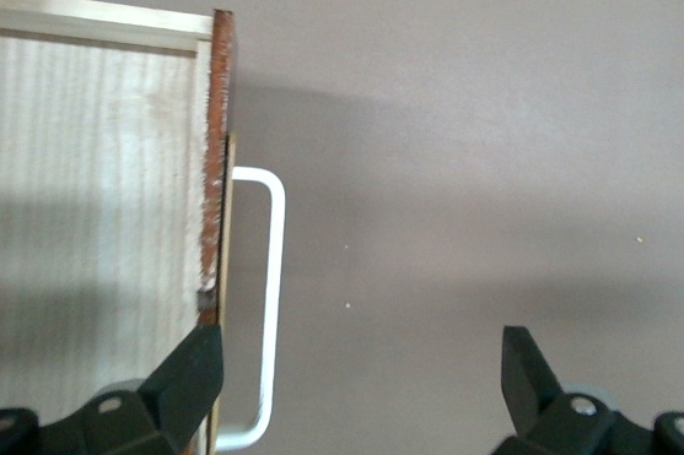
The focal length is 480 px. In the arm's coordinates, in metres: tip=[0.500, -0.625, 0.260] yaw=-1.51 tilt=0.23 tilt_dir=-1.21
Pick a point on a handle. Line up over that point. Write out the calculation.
Handle: at (233, 438)
Where the gripper would land: (314, 235)
Error right in the image ≈ -0.058 m
Error up in the image ≈ -0.093 m
Image right, in the arm's axes = (cos(yaw), sin(yaw)) = (cos(-1.51), sin(-1.51)) = (0.061, -0.998)
Image up, in the arm's axes = (-sin(yaw), cos(yaw)) = (0.998, 0.061)
Move = error right × image right + error up × image up = -0.058 × (0.061, -0.998) + (-0.093) × (0.998, 0.061) = (-0.096, 0.052) m
Target = tip + move = (0.500, -0.625) + (-0.096, 0.052) = (0.404, -0.573) m
Length of the move = √((-0.096)² + 0.052²) = 0.109 m
Lined up to begin with (within 0.02 m)? 0.109 ≥ 0.02, so no
